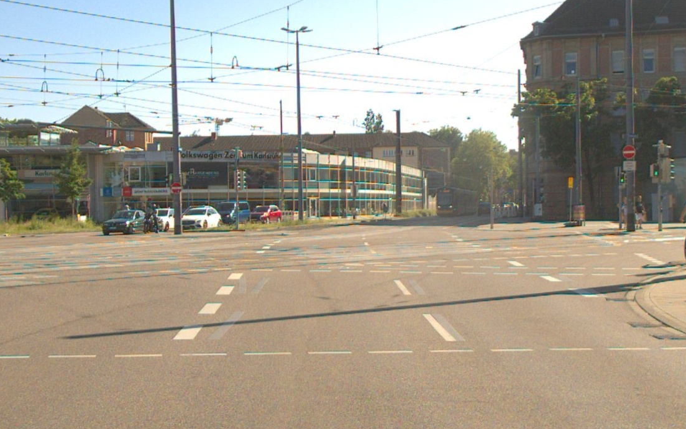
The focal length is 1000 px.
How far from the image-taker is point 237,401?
8065 millimetres

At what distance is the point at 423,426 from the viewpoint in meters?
7.24

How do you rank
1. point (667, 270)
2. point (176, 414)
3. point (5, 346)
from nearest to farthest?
1. point (176, 414)
2. point (5, 346)
3. point (667, 270)

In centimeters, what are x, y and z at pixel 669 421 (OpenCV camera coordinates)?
(243, 147, 753)

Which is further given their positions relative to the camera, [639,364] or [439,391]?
[639,364]

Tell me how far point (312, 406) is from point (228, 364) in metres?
2.35

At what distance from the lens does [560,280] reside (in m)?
20.8

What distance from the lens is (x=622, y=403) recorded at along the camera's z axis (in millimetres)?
8221

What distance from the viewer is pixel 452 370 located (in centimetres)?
982

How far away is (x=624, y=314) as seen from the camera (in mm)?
15192

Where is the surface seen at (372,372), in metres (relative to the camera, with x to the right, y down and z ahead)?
(0.28, 1.45, 9.62)

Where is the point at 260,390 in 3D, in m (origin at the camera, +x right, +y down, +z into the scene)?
(-0.72, 1.46, 8.69)

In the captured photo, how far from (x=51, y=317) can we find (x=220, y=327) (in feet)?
9.15

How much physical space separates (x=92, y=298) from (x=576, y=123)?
6673 centimetres

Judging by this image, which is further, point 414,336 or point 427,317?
point 427,317

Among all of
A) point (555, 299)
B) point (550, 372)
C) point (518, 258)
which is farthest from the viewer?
point (518, 258)

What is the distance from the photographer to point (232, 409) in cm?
777

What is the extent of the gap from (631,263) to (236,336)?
1582 cm

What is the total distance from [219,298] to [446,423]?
1023 cm

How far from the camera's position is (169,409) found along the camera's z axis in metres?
7.83

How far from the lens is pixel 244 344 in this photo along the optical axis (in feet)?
38.3

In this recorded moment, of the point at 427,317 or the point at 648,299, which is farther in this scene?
the point at 648,299

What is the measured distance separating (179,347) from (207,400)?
324 cm
